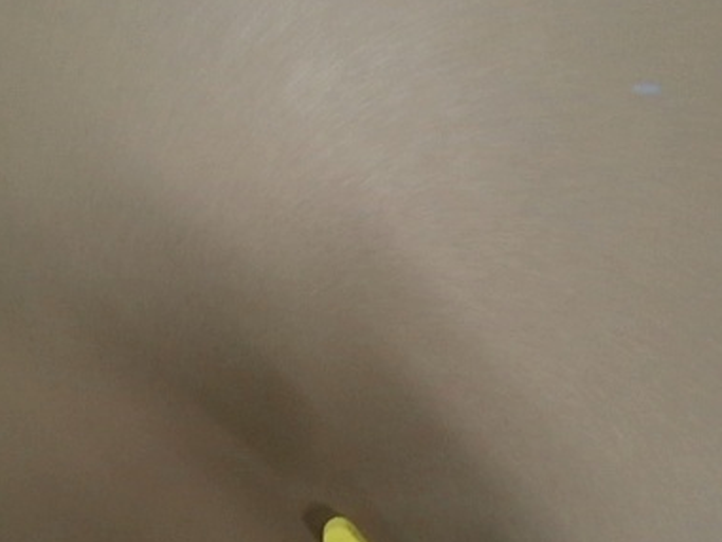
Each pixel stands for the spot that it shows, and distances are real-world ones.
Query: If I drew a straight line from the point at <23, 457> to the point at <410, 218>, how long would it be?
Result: The distance is about 12.0 cm.
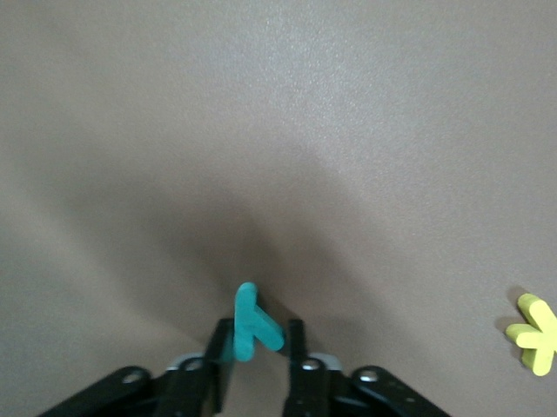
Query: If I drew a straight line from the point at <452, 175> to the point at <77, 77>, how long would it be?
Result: The distance is about 16.0 cm.
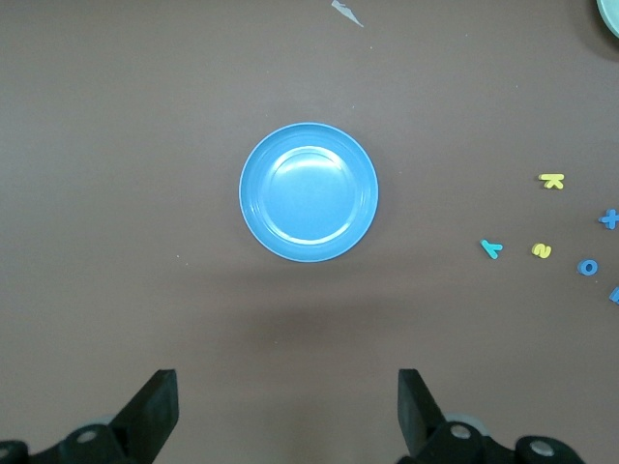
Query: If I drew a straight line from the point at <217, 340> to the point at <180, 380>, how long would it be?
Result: The distance is about 9.2 cm.
